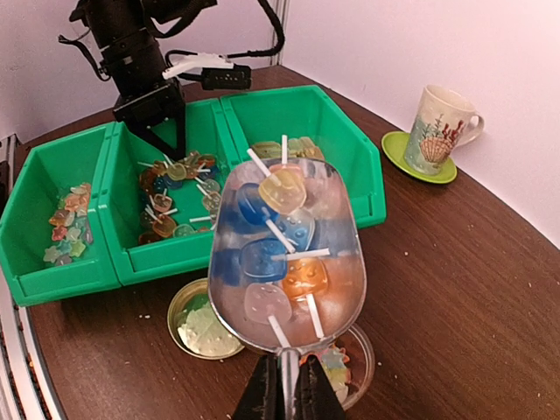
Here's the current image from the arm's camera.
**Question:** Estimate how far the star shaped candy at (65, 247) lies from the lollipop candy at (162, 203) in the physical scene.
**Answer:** 4.9 in

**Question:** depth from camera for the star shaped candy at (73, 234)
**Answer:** 10.7 in

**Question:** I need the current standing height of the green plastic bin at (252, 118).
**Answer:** 5.5 in

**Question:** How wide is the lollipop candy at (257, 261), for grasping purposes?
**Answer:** 0.6 in

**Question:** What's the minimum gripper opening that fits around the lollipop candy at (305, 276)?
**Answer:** 0.7 in

